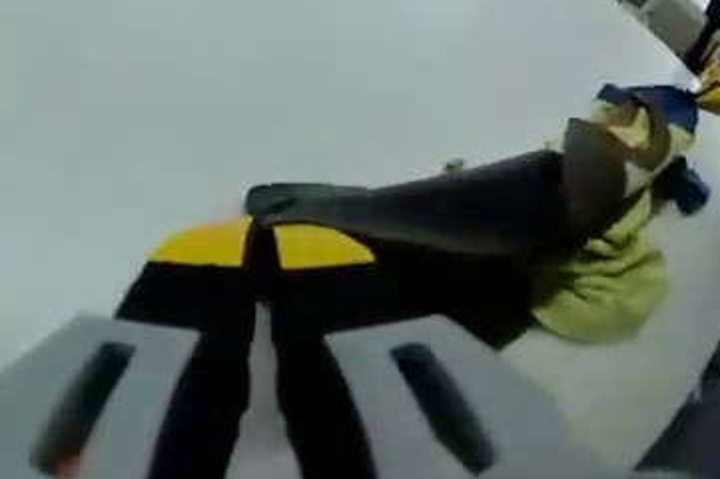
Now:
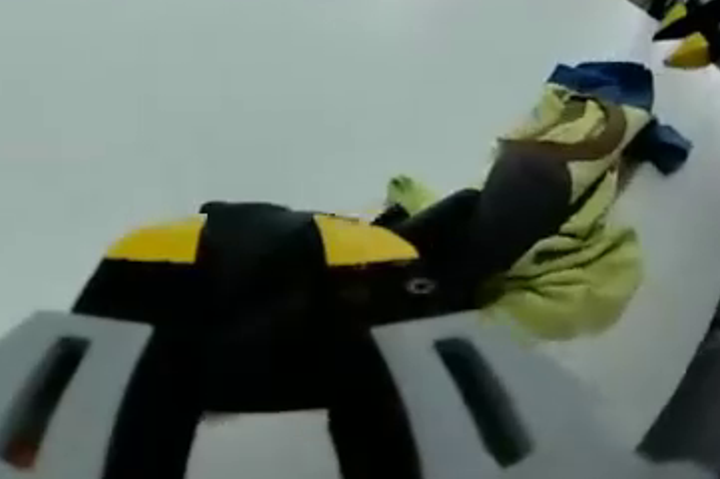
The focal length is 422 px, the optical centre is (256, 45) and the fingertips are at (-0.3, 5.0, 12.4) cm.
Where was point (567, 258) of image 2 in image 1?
[603, 264]
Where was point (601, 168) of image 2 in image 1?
[643, 181]
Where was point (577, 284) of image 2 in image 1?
[608, 291]
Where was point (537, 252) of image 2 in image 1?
[585, 250]
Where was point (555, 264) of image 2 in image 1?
[592, 267]
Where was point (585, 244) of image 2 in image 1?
[619, 254]
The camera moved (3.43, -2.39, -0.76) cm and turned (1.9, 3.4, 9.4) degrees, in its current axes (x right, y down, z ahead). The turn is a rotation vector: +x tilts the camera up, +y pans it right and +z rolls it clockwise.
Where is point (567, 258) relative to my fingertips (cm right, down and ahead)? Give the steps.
Same point in image 1: (603, 264)
Lens distortion: too large to triangulate
Depth by eye ~ 18.0 cm
Right of the camera ~ 19.1 cm
Down from the camera ~ 13.1 cm
From the fingertips = (right, down, depth) - fingertips = (19.1, 13.1, 18.0) - (-0.3, 5.0, 12.4) = (19.4, 8.1, 5.6) cm
Between the fingers? no
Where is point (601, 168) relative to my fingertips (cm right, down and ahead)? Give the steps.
Same point in image 1: (643, 181)
Lens distortion: too large to triangulate
Depth by eye ~ 19.5 cm
Right of the camera ~ 22.4 cm
Down from the camera ~ 8.0 cm
From the fingertips = (right, down, depth) - fingertips = (22.4, 8.0, 19.5) - (-0.3, 5.0, 12.4) = (22.7, 3.0, 7.1) cm
Between the fingers? no
